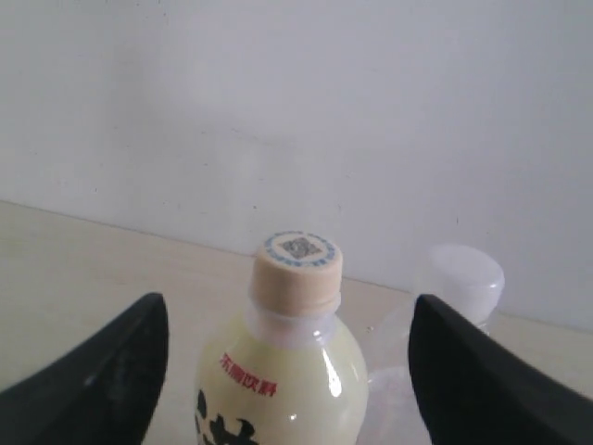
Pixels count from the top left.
1. What distance along the pointing axis separates the jaws from the white cap at (456, 273)?
~350 millimetres.
2. Would you need to slide right to line up with the white cap at (456, 273)? Write 1 for yes and 0 for no.
1
